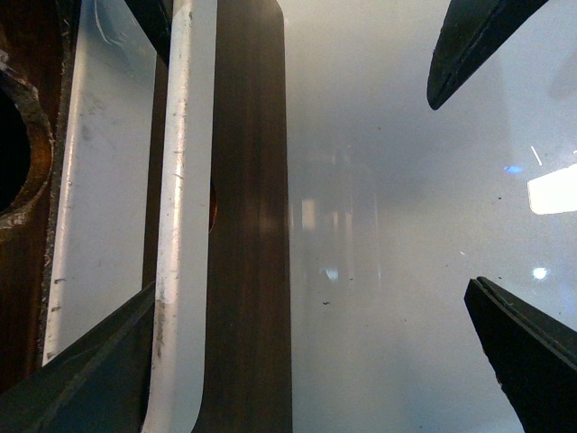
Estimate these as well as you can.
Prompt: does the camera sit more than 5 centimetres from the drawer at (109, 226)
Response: Yes.

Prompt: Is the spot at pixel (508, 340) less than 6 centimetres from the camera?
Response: No.

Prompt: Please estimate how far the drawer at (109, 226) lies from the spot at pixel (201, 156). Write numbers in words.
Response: Three centimetres.

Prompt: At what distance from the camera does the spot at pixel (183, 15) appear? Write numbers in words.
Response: Ten centimetres.

